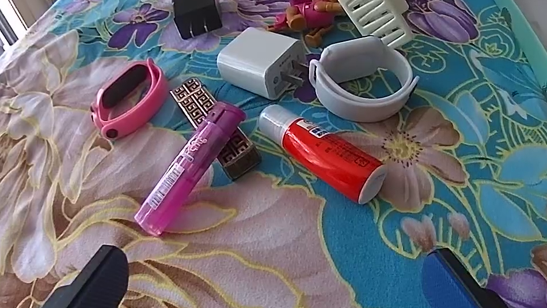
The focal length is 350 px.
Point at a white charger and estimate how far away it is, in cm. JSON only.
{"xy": [259, 62], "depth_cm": 21.1}
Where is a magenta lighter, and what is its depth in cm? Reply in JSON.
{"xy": [187, 168], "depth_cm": 17.7}
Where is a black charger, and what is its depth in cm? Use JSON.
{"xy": [196, 7], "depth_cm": 27.6}
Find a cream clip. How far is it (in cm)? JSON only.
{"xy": [375, 8], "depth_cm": 21.3}
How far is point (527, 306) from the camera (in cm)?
11.4
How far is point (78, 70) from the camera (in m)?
0.293
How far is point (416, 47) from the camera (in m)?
0.236
